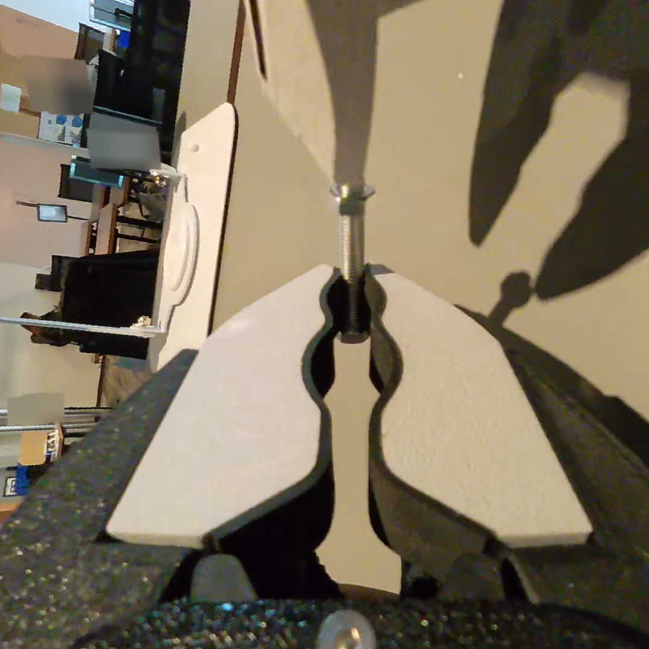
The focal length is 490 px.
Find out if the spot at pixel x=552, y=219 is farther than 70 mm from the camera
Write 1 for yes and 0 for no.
1
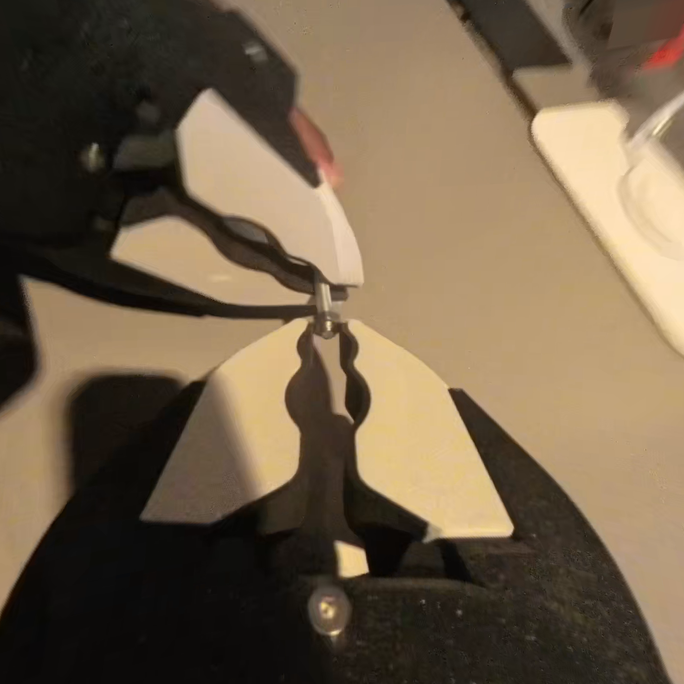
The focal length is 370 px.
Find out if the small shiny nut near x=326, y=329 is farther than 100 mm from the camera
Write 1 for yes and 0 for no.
1
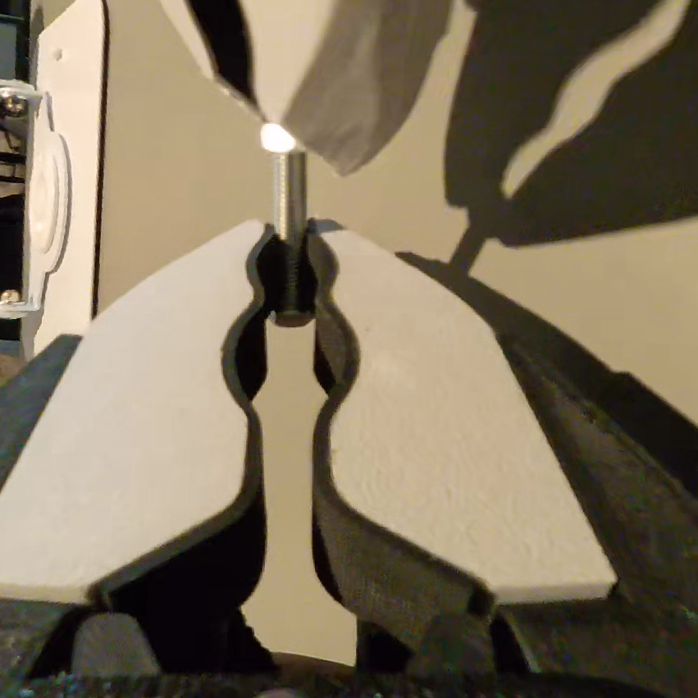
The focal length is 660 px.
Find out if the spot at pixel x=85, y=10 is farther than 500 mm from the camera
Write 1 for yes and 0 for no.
0
